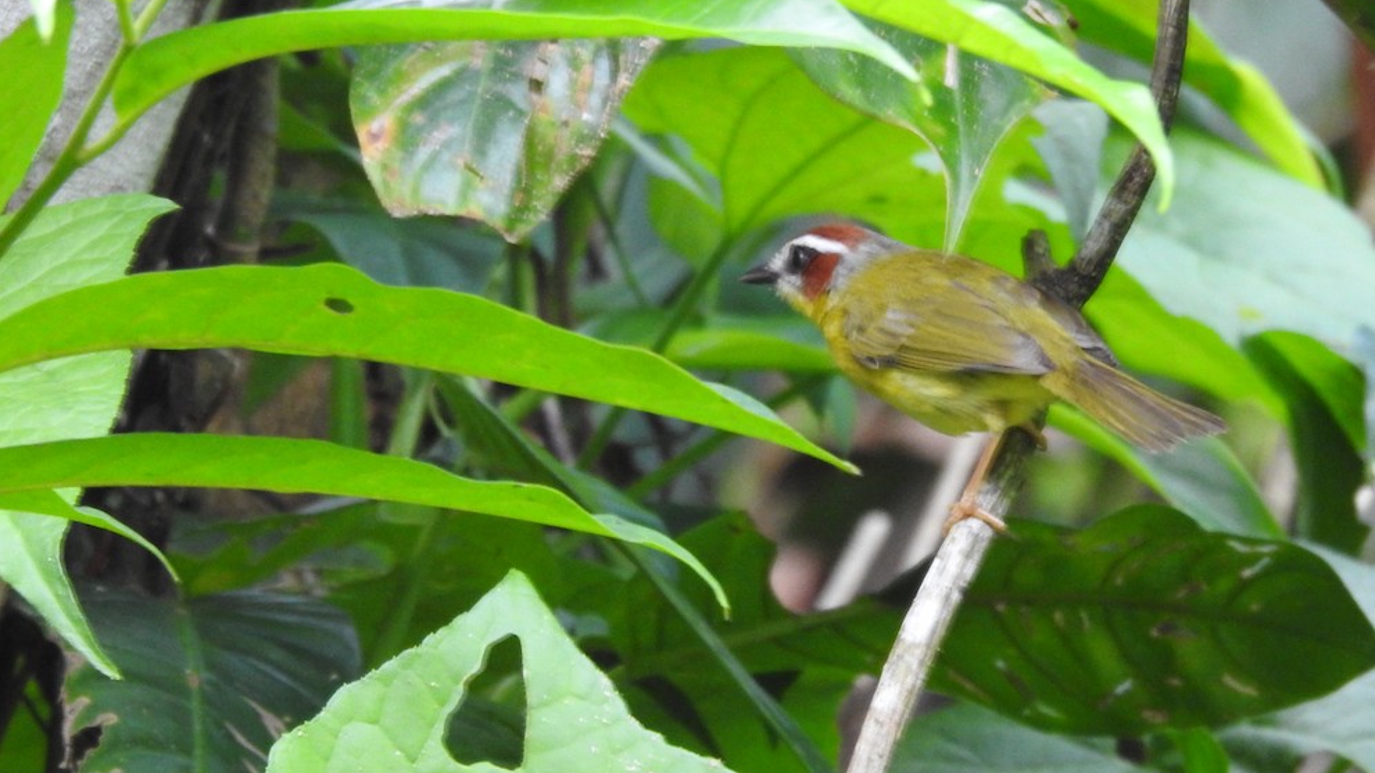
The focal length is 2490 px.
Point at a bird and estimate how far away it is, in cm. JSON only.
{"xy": [964, 342], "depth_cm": 58.1}
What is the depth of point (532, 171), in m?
0.391
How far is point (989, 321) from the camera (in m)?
0.580
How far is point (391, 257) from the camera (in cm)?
50.5
